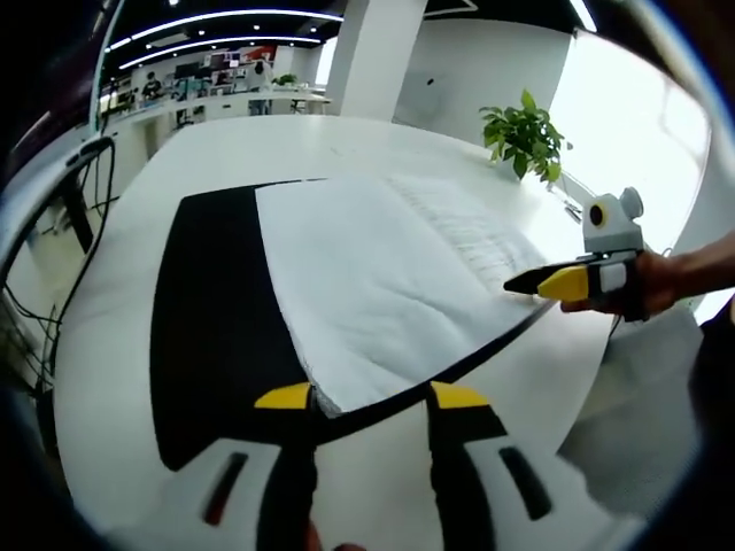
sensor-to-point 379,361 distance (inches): 6.1
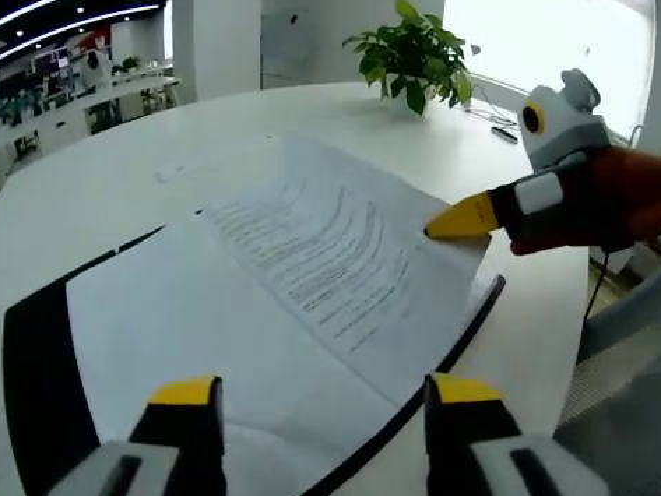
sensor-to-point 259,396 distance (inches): 6.8
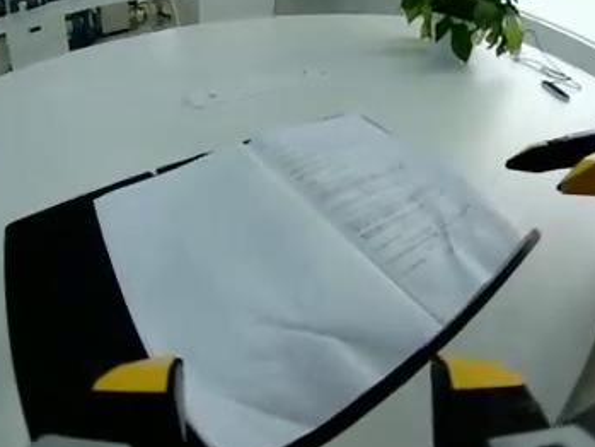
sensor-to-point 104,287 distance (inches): 10.2
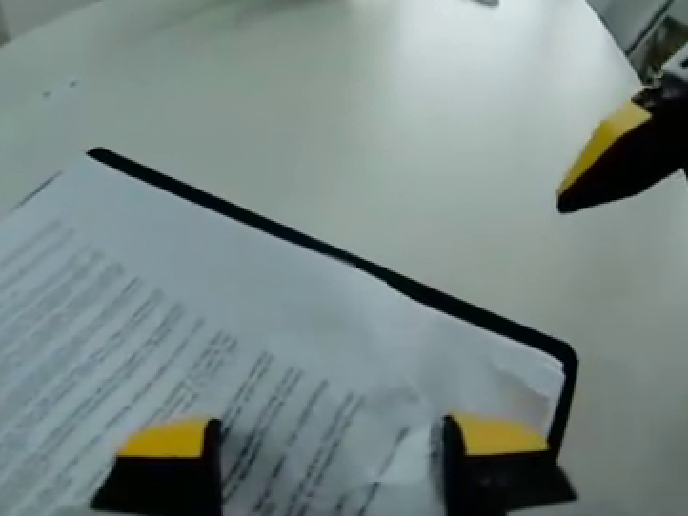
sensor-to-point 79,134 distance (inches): 10.2
